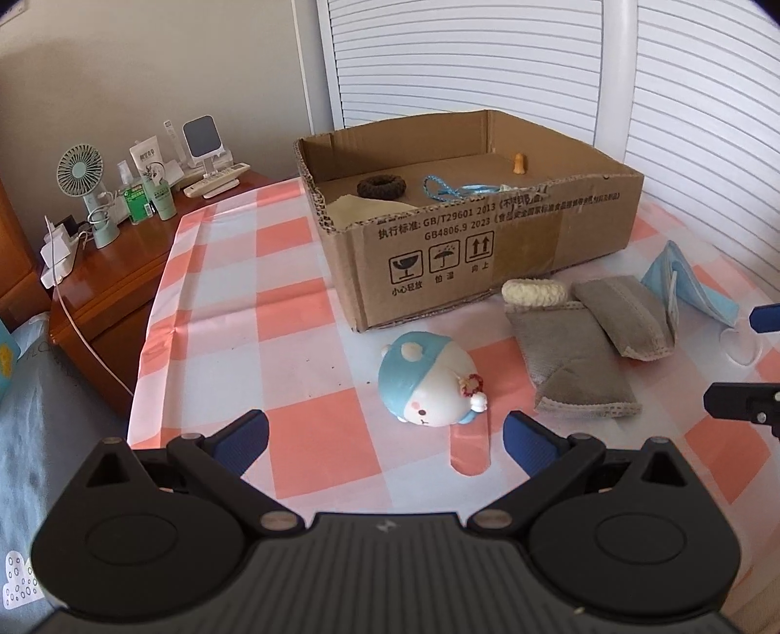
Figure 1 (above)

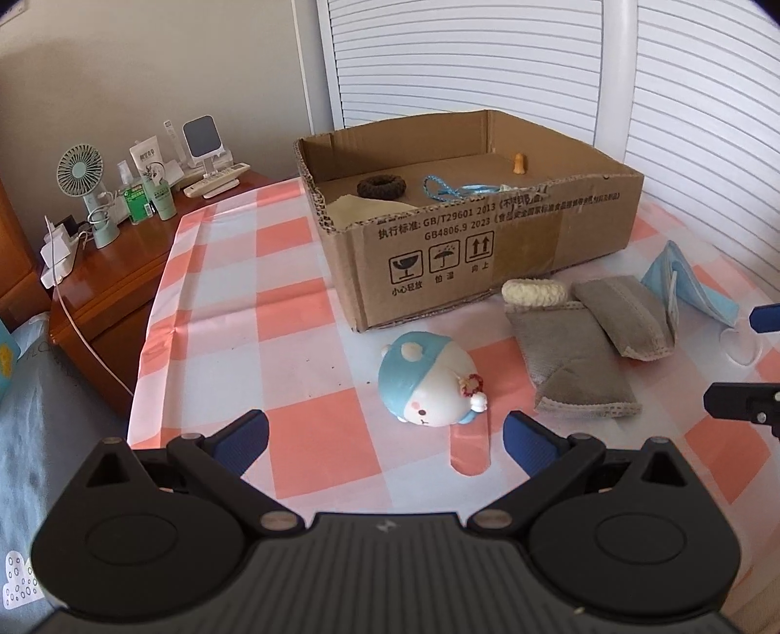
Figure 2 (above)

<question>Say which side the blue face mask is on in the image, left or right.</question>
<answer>Right</answer>
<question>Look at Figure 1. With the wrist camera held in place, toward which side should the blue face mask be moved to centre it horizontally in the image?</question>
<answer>Left</answer>
